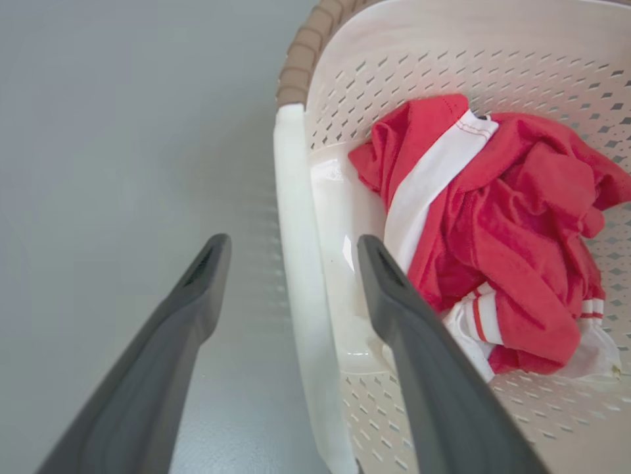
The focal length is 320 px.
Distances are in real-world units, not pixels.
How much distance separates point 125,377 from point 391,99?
192 mm

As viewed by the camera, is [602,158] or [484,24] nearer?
[484,24]

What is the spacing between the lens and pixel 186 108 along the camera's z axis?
0.742 feet

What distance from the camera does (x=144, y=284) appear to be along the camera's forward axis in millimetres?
211

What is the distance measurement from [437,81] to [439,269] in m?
0.111

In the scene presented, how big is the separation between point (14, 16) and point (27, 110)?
0.073 m

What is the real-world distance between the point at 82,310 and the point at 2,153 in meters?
0.120

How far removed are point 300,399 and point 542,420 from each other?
0.482ft

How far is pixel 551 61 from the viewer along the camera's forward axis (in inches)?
7.20

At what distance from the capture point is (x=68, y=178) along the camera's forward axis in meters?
0.201

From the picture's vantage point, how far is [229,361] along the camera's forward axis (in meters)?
0.223

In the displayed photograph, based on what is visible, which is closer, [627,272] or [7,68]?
[7,68]

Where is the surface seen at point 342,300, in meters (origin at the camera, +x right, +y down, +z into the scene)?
(0.019, 0.045, 0.232)

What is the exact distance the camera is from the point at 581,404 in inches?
7.75

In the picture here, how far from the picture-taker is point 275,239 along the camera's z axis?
237 millimetres

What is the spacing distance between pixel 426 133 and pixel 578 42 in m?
0.086

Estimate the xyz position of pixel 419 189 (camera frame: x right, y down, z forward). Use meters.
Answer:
(0.063, -0.029, 0.203)

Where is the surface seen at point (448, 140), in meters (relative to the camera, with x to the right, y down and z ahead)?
(0.082, -0.059, 0.203)

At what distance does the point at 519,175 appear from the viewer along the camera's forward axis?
200mm

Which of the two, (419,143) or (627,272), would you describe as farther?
(627,272)

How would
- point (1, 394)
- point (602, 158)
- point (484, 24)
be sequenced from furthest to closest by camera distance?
point (602, 158)
point (1, 394)
point (484, 24)

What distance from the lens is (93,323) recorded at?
0.657 ft

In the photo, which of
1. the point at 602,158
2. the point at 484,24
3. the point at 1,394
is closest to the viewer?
the point at 484,24
